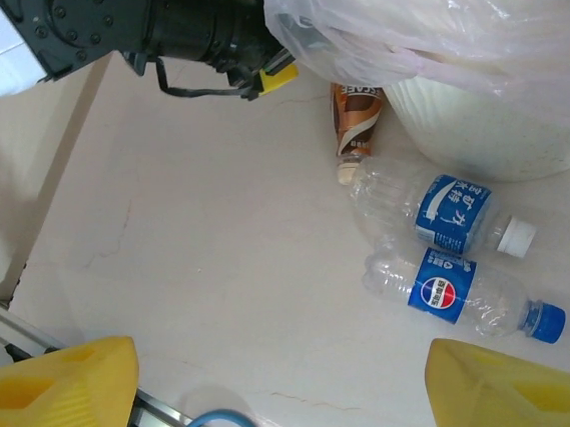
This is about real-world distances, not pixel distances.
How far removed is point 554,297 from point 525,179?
10.8 cm

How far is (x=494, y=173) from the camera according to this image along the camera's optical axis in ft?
1.198

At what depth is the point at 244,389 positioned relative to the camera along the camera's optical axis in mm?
430

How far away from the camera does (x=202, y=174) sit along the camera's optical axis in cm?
54.8

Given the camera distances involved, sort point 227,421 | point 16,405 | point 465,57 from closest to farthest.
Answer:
point 16,405 < point 465,57 < point 227,421

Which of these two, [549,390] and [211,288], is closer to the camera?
[549,390]

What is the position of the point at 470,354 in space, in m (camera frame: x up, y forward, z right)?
(-0.029, 0.082, 0.039)

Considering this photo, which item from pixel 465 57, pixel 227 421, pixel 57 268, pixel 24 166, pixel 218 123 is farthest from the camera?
pixel 24 166

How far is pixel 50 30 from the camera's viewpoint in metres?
0.224

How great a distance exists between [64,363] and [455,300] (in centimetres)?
30.6

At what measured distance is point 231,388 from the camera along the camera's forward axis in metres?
0.436

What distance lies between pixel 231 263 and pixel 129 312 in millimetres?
172

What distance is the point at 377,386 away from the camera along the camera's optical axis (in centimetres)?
37.4

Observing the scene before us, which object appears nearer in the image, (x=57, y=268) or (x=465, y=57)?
(x=465, y=57)

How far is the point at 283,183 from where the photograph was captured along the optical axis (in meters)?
0.486

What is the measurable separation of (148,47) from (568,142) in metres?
0.313

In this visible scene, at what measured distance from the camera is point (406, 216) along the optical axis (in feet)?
1.208

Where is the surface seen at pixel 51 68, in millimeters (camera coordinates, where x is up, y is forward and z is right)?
(88, 235, -142)

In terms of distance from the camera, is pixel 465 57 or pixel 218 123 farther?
pixel 218 123

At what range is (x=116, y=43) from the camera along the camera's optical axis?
0.817 ft

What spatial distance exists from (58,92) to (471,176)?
28.64 inches

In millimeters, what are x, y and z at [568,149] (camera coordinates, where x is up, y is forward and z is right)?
(50, 308, 220)

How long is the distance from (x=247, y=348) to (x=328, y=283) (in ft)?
0.389
